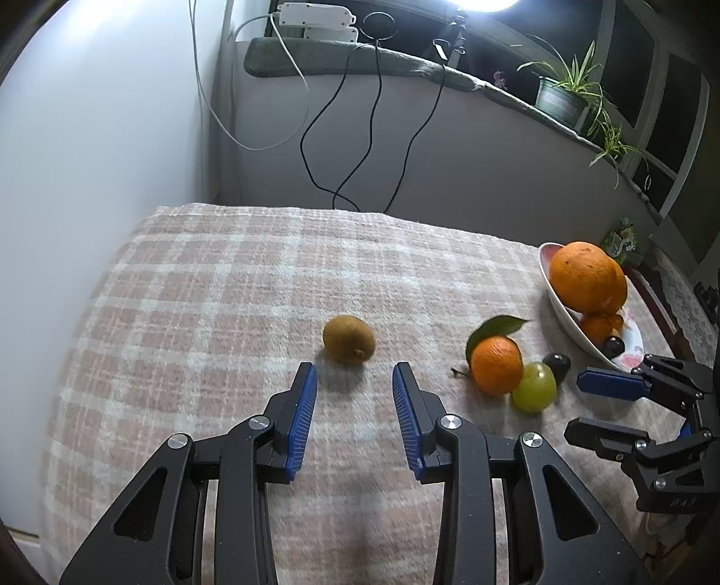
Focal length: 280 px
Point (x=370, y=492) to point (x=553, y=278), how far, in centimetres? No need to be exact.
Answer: I'd say 23 centimetres.
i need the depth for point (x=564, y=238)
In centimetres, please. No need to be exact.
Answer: Approximately 66 centimetres.
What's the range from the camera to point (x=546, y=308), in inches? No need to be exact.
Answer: Depth: 9 inches.
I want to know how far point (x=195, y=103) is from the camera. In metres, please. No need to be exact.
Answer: Close to 0.29 metres.
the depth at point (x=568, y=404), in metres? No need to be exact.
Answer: 0.16 metres or so.
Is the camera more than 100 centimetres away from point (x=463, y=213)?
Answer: No
